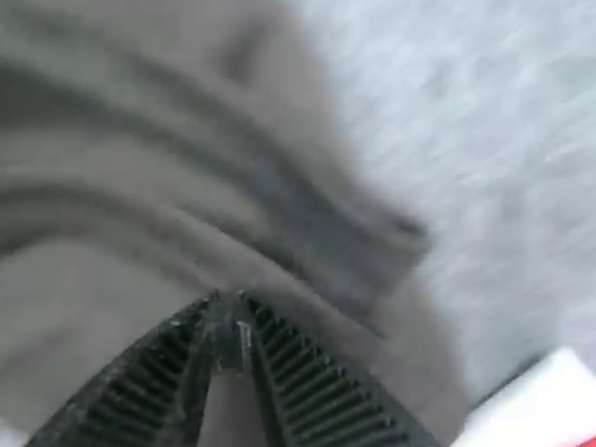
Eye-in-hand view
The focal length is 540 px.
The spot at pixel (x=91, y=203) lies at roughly 5.0 in from the camera.
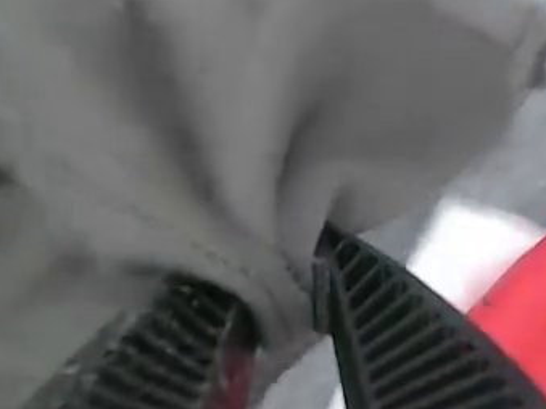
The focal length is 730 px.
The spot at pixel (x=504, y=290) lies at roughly 9.6 in from the camera.
